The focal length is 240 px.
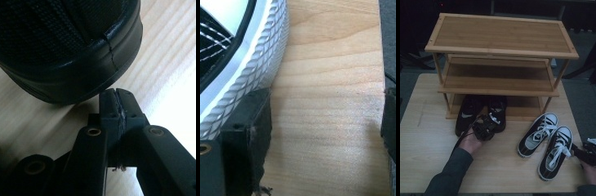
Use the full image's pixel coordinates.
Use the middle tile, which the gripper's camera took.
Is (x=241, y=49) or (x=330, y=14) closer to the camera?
(x=241, y=49)

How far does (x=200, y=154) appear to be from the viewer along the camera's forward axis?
0.063 m

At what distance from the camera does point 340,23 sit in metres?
0.147

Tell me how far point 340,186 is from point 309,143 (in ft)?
0.077

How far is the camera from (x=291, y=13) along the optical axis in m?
0.153

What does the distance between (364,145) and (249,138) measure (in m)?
0.062

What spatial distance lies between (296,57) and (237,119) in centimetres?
7.3

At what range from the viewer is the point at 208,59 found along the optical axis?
117 millimetres

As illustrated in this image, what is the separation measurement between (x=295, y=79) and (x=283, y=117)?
0.076ft

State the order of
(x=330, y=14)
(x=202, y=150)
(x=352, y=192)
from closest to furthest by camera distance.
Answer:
(x=202, y=150) → (x=352, y=192) → (x=330, y=14)

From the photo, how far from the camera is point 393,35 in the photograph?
844mm

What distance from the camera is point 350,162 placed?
0.347 ft

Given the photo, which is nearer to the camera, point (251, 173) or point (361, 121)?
point (251, 173)

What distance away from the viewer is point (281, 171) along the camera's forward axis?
0.345 feet

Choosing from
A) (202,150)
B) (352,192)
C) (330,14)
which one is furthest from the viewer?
(330,14)

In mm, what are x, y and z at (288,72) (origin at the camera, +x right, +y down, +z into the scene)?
(-5, -14, 131)

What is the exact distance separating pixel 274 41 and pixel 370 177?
0.075 metres

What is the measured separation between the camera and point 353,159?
106mm

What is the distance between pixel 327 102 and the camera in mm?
121

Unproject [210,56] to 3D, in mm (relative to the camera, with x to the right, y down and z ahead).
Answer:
(-43, -20, 117)

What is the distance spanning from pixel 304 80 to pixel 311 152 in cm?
3.9

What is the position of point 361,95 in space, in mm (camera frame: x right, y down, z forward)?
(33, -1, 122)

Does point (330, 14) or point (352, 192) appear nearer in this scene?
point (352, 192)
